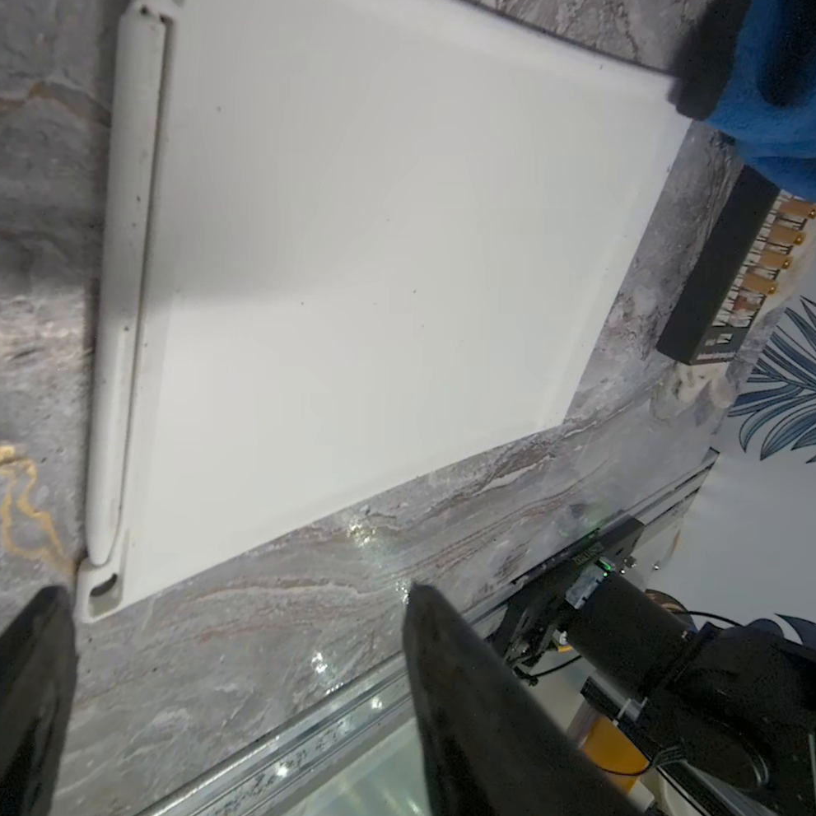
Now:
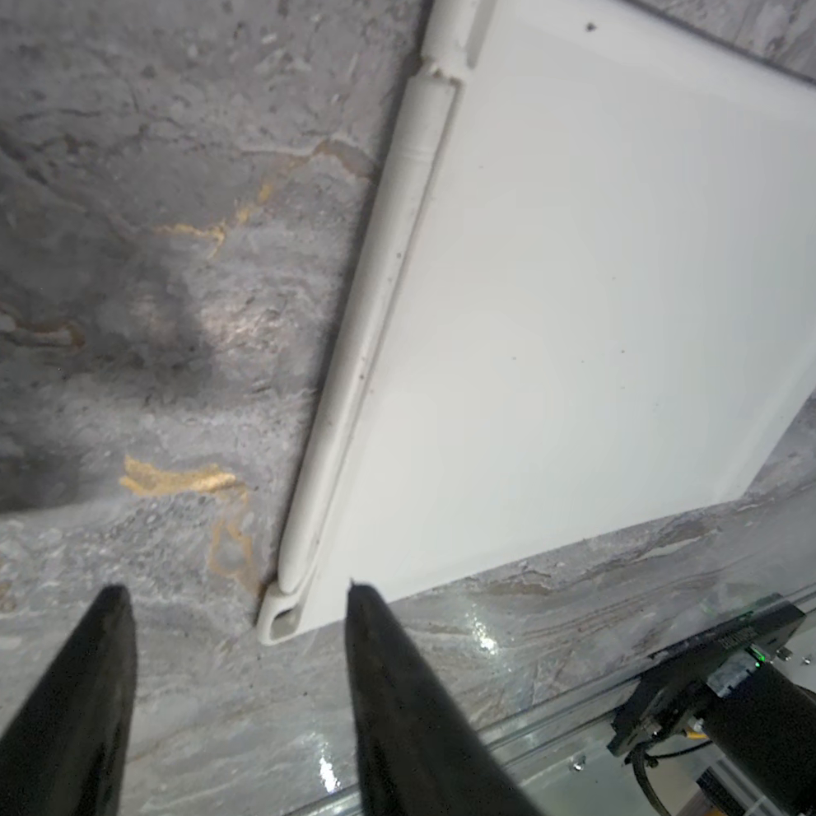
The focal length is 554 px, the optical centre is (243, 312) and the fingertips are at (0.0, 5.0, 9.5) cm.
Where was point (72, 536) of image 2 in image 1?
out of view
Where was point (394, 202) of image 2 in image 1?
[124, 145]
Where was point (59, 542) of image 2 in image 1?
out of view
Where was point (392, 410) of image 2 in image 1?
[177, 366]
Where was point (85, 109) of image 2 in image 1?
out of view
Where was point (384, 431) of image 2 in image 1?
[173, 388]
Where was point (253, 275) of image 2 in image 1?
out of view
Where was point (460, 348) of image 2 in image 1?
[239, 296]
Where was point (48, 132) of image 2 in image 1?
out of view
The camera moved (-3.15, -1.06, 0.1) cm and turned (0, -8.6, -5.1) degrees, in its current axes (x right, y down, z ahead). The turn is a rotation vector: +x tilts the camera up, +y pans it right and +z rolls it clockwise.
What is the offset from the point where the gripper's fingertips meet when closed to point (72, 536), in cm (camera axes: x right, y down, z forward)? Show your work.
Match in image 1: out of view, so can't triangulate
Depth by eye ≈ 11.4 cm
Right of the camera ≈ -3.5 cm
Down from the camera ≈ 4.3 cm
From the fingertips = (right, down, depth) − fingertips = (-3.5, 4.3, 11.4) − (0.0, 5.0, 9.5) = (-3.5, -0.7, 1.9) cm
Between the fingers? no
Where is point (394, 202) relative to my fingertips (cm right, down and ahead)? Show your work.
Match in image 1: (124, 145)
Lens distortion: small
Without the rotation = (124, 145) rotated by (0, 8.6, 5.1) degrees = (224, 142)
Disparity in x = 224 − 394 = -170 px
Pixels from centre = 224 − 243 = -19 px
Depth = (focal length × move right − pixels from centre × move ahead) / disparity = (554 × (-3.15) − (-19) × 0.1) / (-170) = (-1745.1 − (-1.9)) / (-170) = -1743.2 / (-170) = 10.3 cm
Right of the camera = (x − centre x) × depth / focal length = (394 − 243) × 10.3 / 554 = 2.8 cm
Down from the camera = (y − centre y) × depth / focal length = (202 − 312) × 10.3 / 554 = -2.0 cm
From the fingertips = (right, down, depth) − fingertips = (2.8, -2.0, 10.3) − (0.0, 5.0, 9.5) = (2.8, -7.0, 0.8) cm
Between the fingers? no
